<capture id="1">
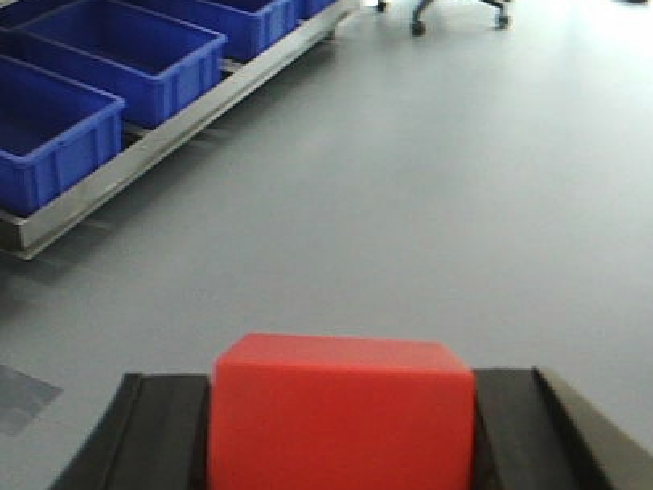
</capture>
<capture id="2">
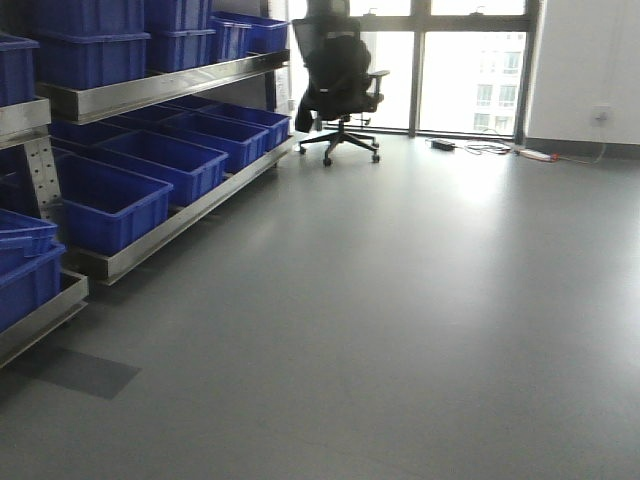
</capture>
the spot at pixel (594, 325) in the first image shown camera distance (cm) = 163
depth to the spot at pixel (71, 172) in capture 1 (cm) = 188
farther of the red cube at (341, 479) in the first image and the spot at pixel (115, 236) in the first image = spot at pixel (115, 236) in the first image
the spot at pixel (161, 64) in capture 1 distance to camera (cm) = 236
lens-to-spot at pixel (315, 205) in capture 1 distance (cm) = 210
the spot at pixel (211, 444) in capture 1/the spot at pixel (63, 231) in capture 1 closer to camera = spot at pixel (211, 444) in capture 1
